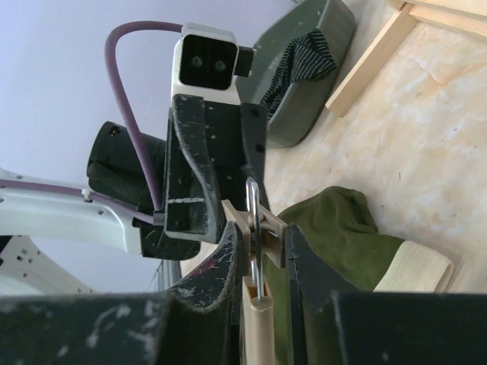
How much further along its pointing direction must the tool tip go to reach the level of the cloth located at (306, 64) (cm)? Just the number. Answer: 28.7
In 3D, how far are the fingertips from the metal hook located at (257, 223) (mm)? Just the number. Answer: 11
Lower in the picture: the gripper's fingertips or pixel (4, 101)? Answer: the gripper's fingertips
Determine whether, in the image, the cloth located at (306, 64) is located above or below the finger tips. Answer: above
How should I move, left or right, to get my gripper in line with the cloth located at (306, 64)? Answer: right
